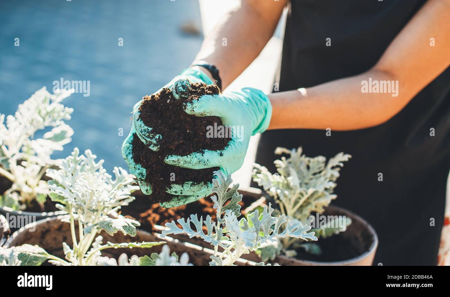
The span of the clump of dark soil at x=175, y=139 from edge to edge is 0.114 metres.
The camera is separated from the clump of dark soil at x=175, y=139 by 0.745 metres.
The wristwatch at x=211, y=70 and the clump of dark soil at x=175, y=139 are 0.215 metres apart.
